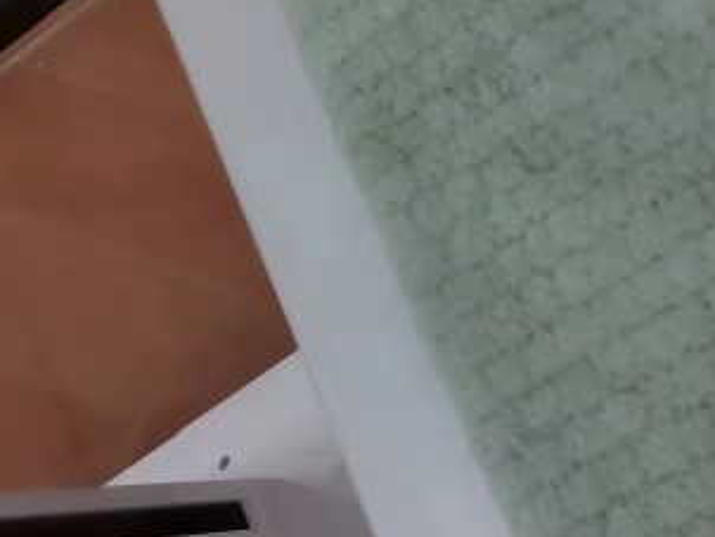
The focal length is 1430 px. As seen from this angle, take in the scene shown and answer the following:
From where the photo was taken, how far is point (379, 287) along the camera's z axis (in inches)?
11.38

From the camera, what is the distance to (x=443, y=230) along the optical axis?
0.280 meters

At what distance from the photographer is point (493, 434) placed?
27.3cm

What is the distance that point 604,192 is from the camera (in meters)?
0.265

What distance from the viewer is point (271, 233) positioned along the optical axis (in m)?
0.308

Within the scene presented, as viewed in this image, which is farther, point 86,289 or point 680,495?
point 86,289

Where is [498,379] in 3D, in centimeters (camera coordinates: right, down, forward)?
(2.7, 2.1, 27.2)

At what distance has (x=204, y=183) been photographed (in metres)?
1.253

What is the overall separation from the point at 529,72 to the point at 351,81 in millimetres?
38

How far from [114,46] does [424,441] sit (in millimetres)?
1086

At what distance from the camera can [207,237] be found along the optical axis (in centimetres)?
124.7

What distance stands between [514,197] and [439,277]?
0.022 metres

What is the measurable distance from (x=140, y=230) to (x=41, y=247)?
11.3cm

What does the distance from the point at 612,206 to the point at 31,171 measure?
114.6cm

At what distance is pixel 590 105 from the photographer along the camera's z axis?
0.267m

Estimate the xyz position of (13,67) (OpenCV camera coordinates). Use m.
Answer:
(-0.320, -0.189, 1.378)

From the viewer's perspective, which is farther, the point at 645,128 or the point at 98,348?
the point at 98,348

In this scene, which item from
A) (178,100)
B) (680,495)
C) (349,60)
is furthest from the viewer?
(178,100)

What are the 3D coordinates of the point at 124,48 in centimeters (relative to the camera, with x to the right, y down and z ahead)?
(-20.8, -19.9, 131.2)

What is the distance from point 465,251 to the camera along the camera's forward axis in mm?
277

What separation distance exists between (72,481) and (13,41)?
16.38 inches

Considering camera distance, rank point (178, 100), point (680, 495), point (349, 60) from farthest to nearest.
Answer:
point (178, 100)
point (349, 60)
point (680, 495)

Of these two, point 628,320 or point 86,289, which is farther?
point 86,289
